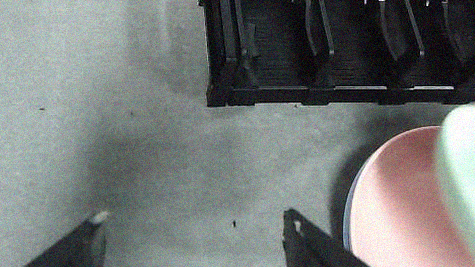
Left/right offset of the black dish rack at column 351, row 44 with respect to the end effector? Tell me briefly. 5.7 in to the right or so.
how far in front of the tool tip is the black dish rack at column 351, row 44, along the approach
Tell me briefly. Looks like 12.7 in.
